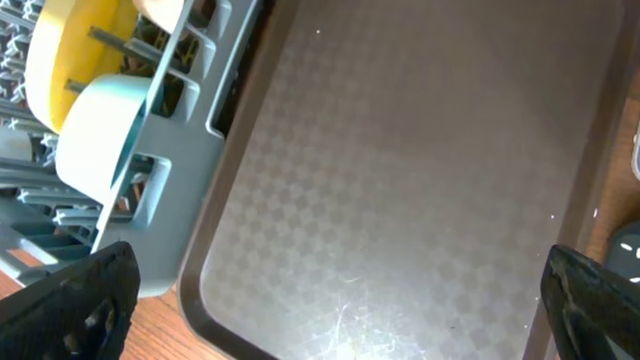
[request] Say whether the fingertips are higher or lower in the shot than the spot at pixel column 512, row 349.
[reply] The fingertips are higher in the shot.
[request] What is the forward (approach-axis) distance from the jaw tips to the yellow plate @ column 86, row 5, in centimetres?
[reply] 24.9 cm forward.
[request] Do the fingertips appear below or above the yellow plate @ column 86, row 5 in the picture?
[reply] In the picture, the fingertips are below the yellow plate @ column 86, row 5.
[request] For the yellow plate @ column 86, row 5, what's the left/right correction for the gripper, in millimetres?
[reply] Around 191 mm to the left.
